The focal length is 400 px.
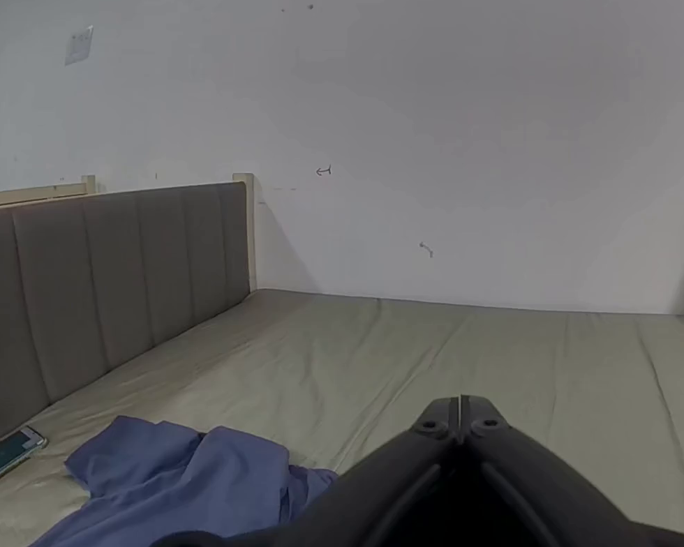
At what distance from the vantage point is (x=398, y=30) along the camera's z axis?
1.024 metres

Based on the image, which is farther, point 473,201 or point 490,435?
point 473,201

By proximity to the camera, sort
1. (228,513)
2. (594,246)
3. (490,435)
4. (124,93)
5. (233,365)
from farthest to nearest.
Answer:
(124,93) > (594,246) > (233,365) > (228,513) > (490,435)

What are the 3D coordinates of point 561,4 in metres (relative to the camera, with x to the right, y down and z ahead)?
(0.583, -0.783, 0.834)

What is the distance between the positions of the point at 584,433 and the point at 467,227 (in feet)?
2.336

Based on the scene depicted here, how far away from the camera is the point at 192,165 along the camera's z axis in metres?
1.371

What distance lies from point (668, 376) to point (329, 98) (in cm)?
117.3

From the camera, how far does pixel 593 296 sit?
40.09 inches

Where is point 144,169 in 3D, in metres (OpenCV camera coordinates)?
(-0.808, -0.380, 1.459)

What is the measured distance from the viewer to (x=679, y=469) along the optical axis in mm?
374

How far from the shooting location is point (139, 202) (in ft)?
2.722

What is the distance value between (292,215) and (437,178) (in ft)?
1.570

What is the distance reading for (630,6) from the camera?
75.2 cm

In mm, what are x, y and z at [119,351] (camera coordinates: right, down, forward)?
(-494, 171, 792)

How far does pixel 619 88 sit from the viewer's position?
84.1 centimetres

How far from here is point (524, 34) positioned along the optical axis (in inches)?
35.45

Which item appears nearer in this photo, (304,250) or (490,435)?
(490,435)

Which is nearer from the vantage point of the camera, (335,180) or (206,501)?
(206,501)

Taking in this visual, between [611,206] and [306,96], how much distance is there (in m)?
0.992

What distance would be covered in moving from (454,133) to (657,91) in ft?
2.087

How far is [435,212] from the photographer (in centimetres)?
112.1

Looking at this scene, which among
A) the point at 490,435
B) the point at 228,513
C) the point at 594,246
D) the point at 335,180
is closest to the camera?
the point at 490,435

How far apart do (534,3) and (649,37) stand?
0.367 m
